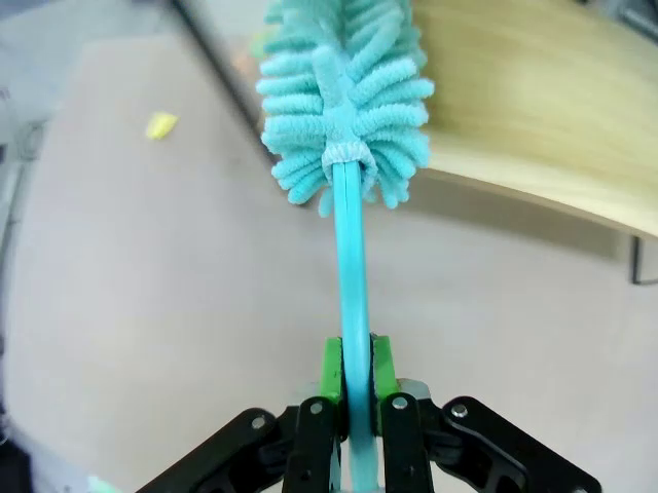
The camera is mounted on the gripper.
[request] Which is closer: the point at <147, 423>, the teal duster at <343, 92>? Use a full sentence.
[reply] Of the point at <147, 423> and the teal duster at <343, 92>, nearest the camera position is the teal duster at <343, 92>.
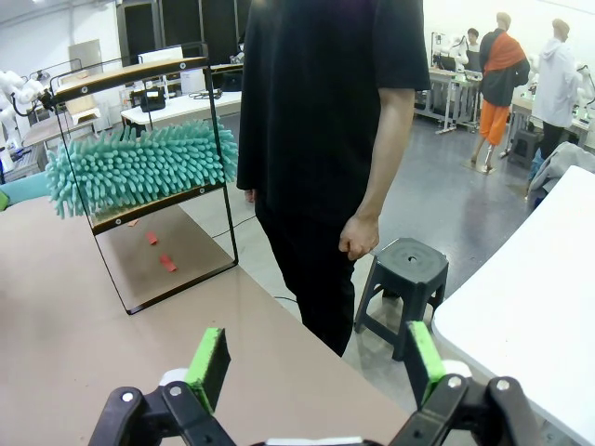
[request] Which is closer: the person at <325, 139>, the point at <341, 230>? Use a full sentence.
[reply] Of the person at <325, 139> and the point at <341, 230>, nearest the camera position is the person at <325, 139>.
